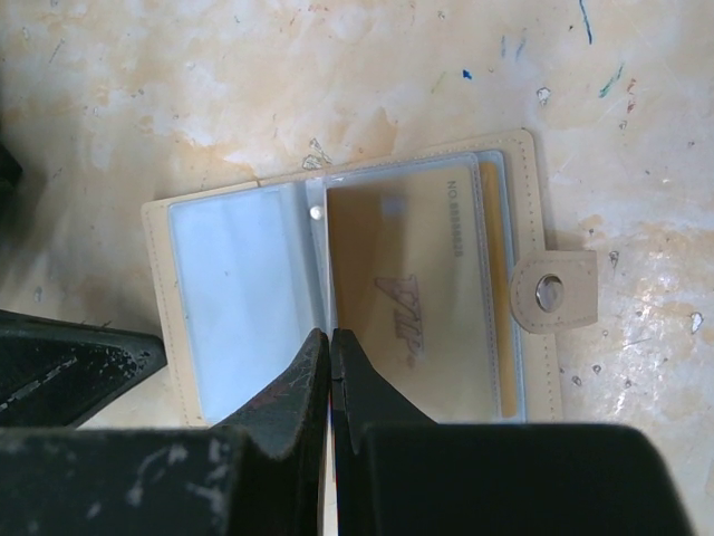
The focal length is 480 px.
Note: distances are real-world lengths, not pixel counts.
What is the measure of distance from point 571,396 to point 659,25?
0.12 meters

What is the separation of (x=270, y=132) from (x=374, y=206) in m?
0.05

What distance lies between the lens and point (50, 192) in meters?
0.24

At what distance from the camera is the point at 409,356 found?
17.6 cm

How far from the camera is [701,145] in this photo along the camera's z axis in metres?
0.14

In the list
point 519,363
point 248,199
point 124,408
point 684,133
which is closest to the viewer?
point 684,133

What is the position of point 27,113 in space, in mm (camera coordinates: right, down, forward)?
(-165, -77, 236)

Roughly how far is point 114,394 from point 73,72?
15.1 cm

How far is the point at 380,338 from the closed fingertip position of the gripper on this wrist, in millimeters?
33

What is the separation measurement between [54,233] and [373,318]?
0.17m

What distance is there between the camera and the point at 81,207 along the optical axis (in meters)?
0.23

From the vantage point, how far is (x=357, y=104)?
0.583 ft

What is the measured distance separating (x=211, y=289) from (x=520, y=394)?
0.13 metres

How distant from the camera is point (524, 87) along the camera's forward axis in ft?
0.52

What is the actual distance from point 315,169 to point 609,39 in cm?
10.6

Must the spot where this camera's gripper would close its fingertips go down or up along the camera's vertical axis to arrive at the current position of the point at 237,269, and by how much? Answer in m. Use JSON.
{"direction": "up", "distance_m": 0.021}

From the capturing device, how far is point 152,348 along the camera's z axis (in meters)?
0.21

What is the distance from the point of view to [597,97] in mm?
151

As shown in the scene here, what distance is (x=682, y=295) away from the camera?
14.9cm

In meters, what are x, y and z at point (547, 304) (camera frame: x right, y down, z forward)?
(0.061, 0.012, 0.156)

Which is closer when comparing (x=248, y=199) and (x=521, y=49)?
(x=521, y=49)

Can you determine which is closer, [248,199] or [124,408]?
[248,199]

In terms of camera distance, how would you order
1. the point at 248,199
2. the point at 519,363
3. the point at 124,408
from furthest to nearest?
the point at 124,408
the point at 248,199
the point at 519,363

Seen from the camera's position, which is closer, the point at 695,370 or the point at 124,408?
the point at 695,370

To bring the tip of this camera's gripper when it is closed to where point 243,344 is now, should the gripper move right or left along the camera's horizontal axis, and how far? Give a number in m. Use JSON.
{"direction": "left", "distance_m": 0.040}

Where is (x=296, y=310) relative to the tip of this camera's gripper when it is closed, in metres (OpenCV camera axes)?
(-0.017, -0.004, 0.042)

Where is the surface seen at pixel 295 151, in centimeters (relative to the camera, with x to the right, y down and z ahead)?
(-2.4, -4.5, 18.8)
